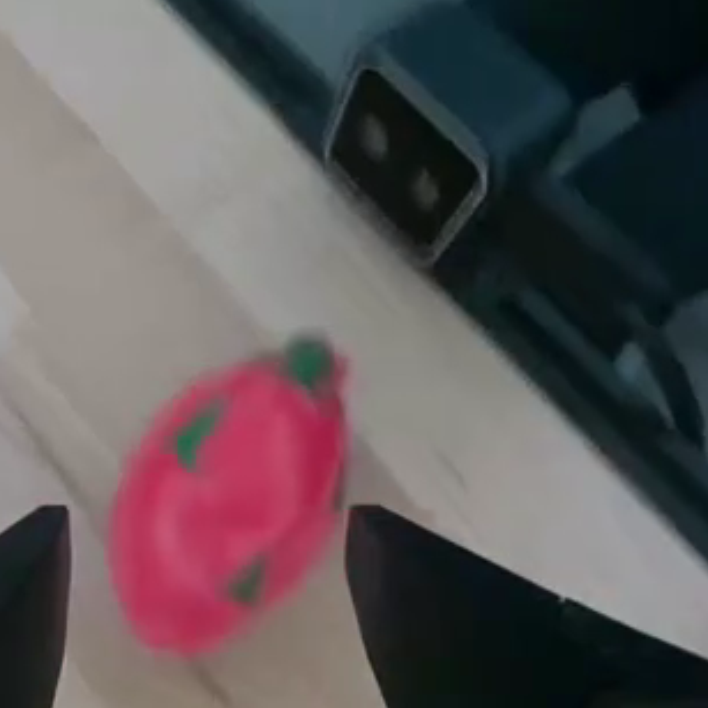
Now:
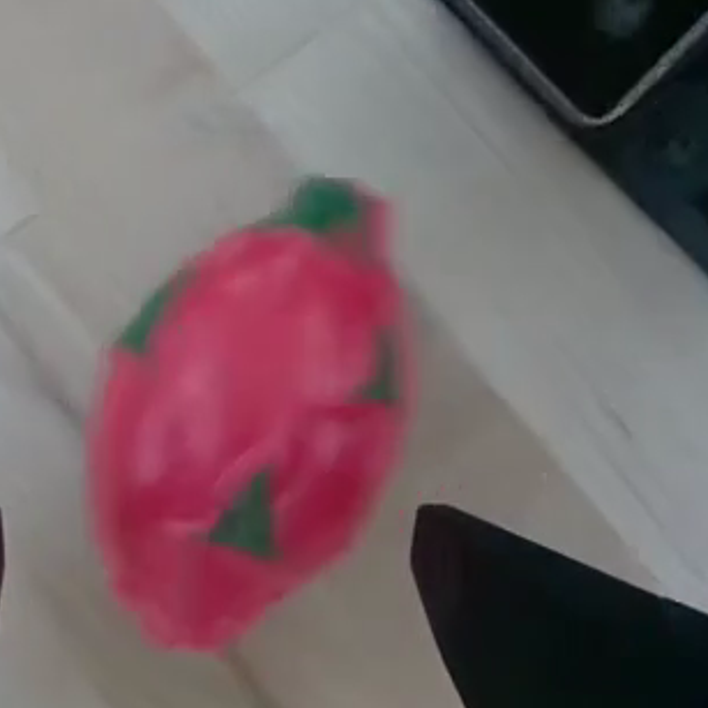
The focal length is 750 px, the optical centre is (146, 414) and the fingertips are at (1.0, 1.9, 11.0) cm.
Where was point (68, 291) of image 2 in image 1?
[55, 376]
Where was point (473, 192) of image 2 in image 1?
[354, 308]
